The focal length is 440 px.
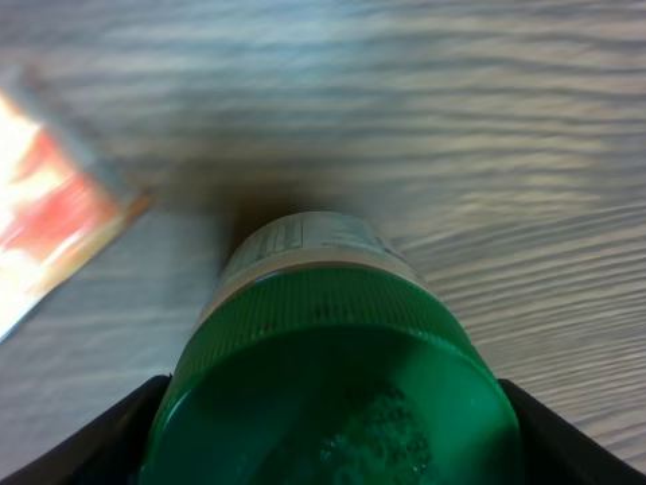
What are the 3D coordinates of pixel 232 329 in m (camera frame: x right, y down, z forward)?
(-0.015, 0.015, 0.074)

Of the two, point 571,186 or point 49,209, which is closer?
point 49,209

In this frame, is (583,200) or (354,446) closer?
(354,446)

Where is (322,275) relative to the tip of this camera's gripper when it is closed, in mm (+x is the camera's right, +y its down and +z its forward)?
(-3, -28, -13)

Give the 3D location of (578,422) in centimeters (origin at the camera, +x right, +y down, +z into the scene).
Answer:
(11.1, 7.8, 18.5)

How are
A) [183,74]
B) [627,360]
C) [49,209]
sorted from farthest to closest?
1. [627,360]
2. [183,74]
3. [49,209]

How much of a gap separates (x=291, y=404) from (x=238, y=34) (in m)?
0.111

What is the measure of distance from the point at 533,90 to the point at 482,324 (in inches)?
3.43

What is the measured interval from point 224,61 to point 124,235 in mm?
63

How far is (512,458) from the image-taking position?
72 mm

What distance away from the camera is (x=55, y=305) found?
0.145m

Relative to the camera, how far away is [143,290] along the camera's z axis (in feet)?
0.483

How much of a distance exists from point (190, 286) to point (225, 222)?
0.082 feet

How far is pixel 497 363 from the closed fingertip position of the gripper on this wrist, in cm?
10.3

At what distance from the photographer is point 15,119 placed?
0.108 metres

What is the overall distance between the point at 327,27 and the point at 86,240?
0.094 meters

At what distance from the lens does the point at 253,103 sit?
0.138 metres

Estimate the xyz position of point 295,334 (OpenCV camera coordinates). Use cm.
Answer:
(-0.4, 1.4, 6.7)

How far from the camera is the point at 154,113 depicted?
135 millimetres

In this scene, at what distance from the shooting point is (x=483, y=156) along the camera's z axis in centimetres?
15.2

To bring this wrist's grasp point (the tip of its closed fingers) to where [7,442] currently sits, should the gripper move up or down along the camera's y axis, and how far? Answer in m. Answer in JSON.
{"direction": "down", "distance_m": 0.034}

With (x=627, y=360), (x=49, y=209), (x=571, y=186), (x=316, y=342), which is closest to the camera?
(x=316, y=342)

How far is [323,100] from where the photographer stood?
14.1cm

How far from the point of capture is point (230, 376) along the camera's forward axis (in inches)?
2.67

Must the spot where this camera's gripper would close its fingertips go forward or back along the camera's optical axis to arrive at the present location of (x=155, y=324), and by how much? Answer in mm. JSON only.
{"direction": "forward", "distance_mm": 55}

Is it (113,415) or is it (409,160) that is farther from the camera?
(409,160)

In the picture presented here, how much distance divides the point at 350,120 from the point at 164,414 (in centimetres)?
10.6
